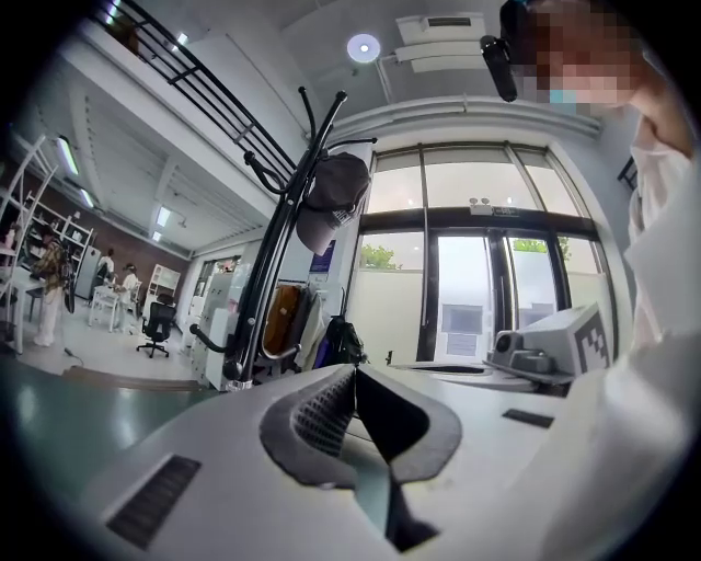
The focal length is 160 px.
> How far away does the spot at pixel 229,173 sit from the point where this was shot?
Approx. 1.434 m
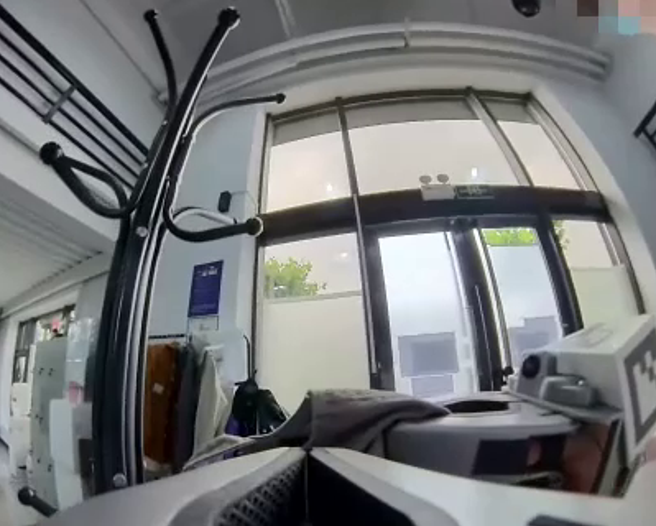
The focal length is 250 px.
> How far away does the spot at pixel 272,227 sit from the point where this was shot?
Approx. 2.249 m
